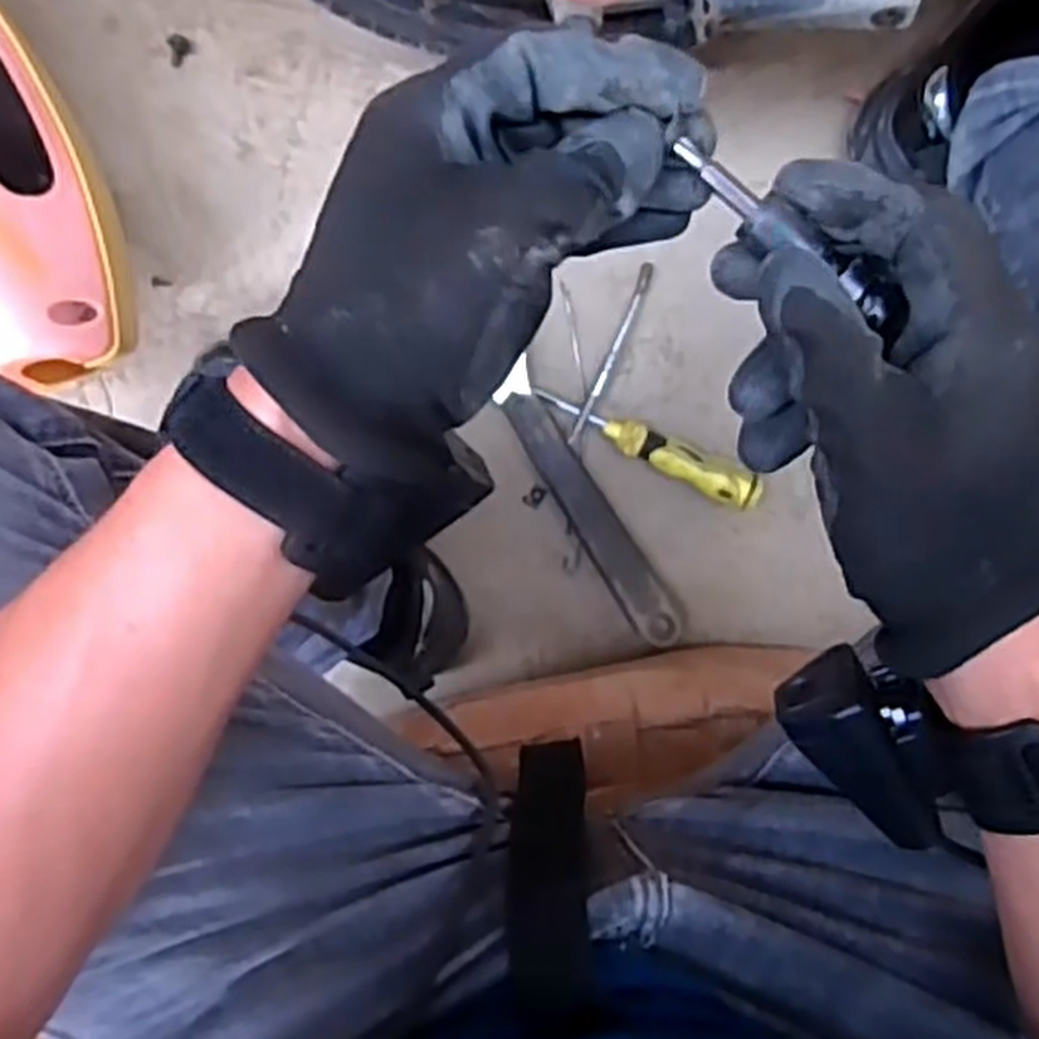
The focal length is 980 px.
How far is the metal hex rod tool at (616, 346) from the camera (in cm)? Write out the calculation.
Edge pixels: (642, 264), (586, 429)
Real size across the line of sight ≈ 12.7 cm
Size in the image = √((642 − 586)² + (429 − 264)²) = 174 px
Distance = focal length × real size / size in the image = 980 × 12.7 / 174 = 71.5 cm
